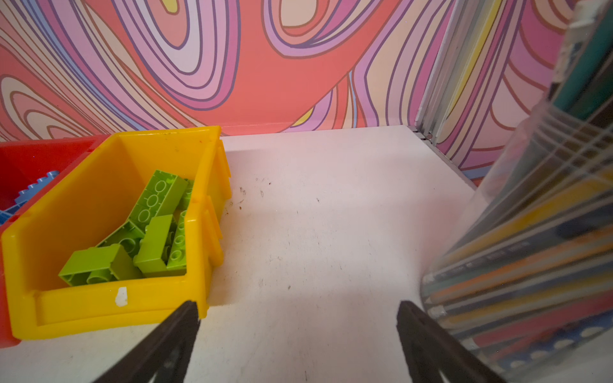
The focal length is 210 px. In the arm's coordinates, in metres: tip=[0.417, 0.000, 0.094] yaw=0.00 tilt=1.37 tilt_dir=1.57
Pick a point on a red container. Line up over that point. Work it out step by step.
Red container: at (39, 154)
Where the gripper would land: (295, 372)
Offset right in the picture ≈ -0.280 m
Offset up in the picture ≈ 0.172 m
Picture right, in the arm's axes = (cos(yaw), sin(yaw)) = (cos(0.00), sin(0.00)) = (1.000, 0.000)
Picture up, in the arm's axes = (-sin(yaw), cos(yaw)) = (0.000, 1.000)
Move = offset right × picture right + offset up × picture up = -0.280 × (1.000, 0.000) + 0.172 × (0.000, 1.000) = (-0.280, 0.172) m
Target = tip + move = (0.417, 0.000) + (-0.280, 0.172) = (0.137, 0.172) m
Length of the move = √((-0.280)² + 0.172²) = 0.329 m
Lined up before moving (within 0.02 m)? 0.329 ≥ 0.02, so no
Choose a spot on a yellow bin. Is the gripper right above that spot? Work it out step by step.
Yellow bin: at (88, 204)
Where the gripper would land: (295, 372)
Offset right in the picture ≈ -0.177 m
Offset up in the picture ≈ 0.100 m
Picture right, in the arm's axes = (cos(yaw), sin(yaw)) = (cos(0.00), sin(0.00)) = (1.000, 0.000)
Picture up, in the arm's axes = (-sin(yaw), cos(yaw)) = (0.000, 1.000)
Move = offset right × picture right + offset up × picture up = -0.177 × (1.000, 0.000) + 0.100 × (0.000, 1.000) = (-0.177, 0.100) m
Target = tip + move = (0.417, 0.000) + (-0.177, 0.100) = (0.240, 0.100) m
Length of the move = √((-0.177)² + 0.100²) = 0.203 m
Lined up (within 0.02 m)? 0.203 ≥ 0.02, so no
